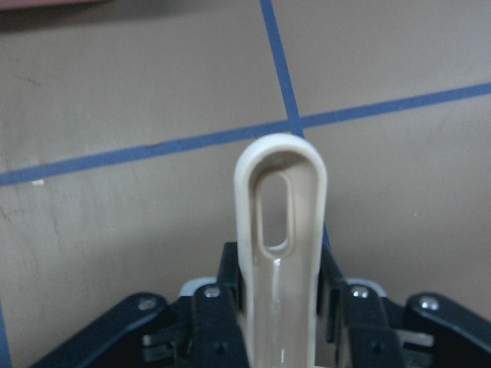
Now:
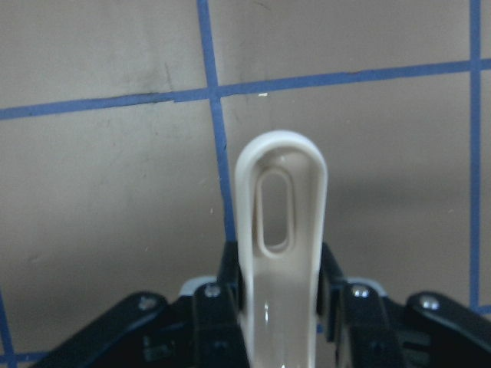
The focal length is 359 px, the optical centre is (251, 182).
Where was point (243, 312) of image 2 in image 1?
moved
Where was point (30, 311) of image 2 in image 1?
out of view
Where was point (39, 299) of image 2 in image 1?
out of view
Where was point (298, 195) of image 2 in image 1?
moved
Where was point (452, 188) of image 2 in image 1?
hidden
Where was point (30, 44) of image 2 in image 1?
out of view
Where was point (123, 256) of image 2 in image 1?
out of view
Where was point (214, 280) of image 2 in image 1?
on the gripper
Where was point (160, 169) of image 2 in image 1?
out of view
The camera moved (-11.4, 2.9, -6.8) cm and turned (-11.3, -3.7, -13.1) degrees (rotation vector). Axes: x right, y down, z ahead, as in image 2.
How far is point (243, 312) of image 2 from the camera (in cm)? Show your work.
In image 1: it moved, so can't triangulate
Depth ≈ 13.8 cm
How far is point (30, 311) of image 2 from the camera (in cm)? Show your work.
In image 1: out of view, so can't triangulate
Depth ≈ 35.6 cm
